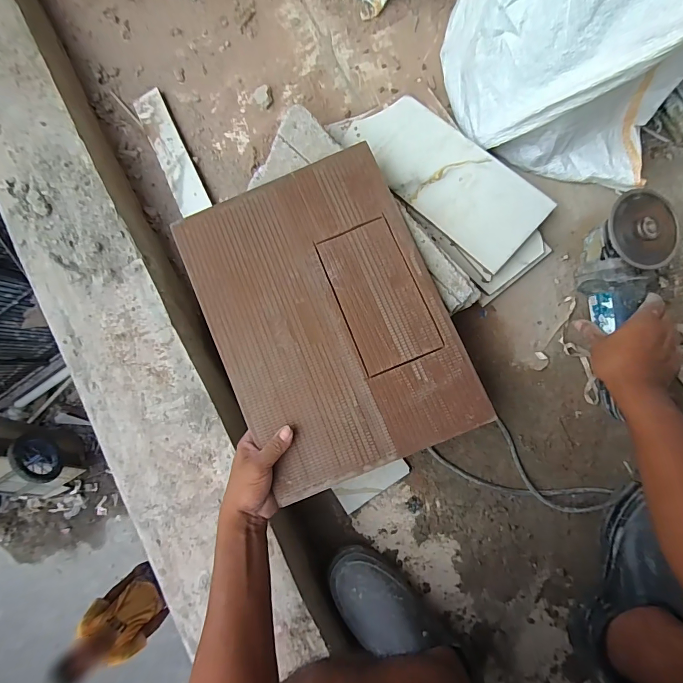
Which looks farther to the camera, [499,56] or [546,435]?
[546,435]

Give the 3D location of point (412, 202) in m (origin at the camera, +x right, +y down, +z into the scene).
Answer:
(0.104, -0.204, 0.546)

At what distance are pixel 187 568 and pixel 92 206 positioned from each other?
0.535m

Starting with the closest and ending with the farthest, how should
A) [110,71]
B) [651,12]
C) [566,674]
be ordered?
[651,12] → [566,674] → [110,71]

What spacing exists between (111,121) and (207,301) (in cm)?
43.4

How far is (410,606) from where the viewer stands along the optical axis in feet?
1.652

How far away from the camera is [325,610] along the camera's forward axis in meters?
0.509

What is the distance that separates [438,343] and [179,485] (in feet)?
1.316

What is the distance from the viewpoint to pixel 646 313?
0.444 meters

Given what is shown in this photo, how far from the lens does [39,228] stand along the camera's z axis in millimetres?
566

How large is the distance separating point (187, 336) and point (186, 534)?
0.900 feet

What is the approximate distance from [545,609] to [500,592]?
0.064 metres

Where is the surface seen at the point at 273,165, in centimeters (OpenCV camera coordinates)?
(-9.7, -24.9, 52.9)

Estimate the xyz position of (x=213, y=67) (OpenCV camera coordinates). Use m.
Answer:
(-0.221, -0.472, 0.642)

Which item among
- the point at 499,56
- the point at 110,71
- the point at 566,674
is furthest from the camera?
the point at 110,71

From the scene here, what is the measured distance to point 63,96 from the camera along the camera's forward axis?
577mm

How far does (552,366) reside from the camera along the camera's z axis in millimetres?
544

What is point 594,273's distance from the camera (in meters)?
0.482

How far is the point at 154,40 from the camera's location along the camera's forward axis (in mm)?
660

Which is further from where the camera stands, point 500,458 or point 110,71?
point 110,71

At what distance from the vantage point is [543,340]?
549 mm

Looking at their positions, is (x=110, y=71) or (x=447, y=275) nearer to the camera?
(x=447, y=275)

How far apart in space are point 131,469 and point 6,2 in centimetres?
76.1
